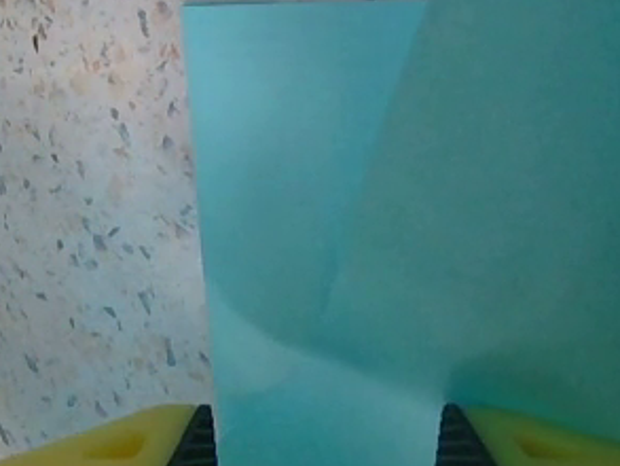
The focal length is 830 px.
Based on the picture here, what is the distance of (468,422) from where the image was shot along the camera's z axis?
8.5 centimetres

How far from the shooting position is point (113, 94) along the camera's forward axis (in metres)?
0.119

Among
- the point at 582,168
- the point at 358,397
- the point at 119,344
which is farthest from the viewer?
the point at 119,344

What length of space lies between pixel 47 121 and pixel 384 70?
2.70 inches

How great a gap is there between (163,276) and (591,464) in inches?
2.72

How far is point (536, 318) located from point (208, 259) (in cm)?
4.9

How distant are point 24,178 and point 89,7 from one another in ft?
0.128

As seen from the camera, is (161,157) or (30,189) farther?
(30,189)

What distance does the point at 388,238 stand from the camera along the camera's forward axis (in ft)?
0.299

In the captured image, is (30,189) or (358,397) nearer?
(358,397)

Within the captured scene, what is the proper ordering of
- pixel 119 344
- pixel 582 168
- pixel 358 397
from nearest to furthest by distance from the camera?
pixel 582 168
pixel 358 397
pixel 119 344

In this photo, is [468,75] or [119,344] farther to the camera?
[119,344]

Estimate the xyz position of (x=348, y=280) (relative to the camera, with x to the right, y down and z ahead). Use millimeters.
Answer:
(4, 5, 97)

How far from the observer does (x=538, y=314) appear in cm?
8.2

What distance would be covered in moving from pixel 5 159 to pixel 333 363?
0.248ft

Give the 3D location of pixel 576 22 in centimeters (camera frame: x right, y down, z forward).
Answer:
(2.3, -1.8, 7.1)

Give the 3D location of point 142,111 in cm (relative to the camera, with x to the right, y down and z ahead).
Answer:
(-2.4, -1.7, 11.6)

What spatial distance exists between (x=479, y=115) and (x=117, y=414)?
0.092 metres

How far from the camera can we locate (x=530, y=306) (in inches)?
3.22

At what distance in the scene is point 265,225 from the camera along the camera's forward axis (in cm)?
10.5

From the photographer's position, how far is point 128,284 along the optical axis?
131mm

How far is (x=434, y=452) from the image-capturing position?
98 mm

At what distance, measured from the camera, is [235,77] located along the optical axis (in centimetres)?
10.1
